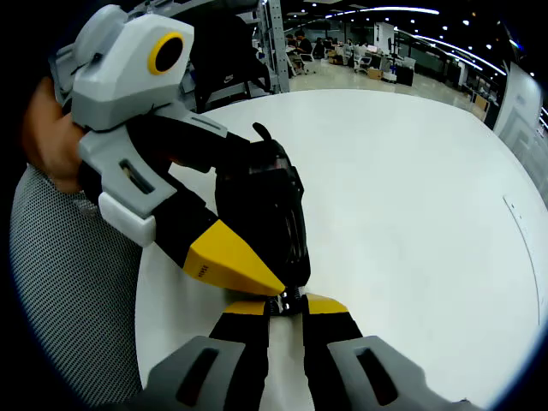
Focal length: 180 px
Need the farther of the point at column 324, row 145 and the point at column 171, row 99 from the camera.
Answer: the point at column 324, row 145
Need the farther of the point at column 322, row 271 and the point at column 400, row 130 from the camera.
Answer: the point at column 400, row 130
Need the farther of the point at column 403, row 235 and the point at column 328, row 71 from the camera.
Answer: the point at column 328, row 71
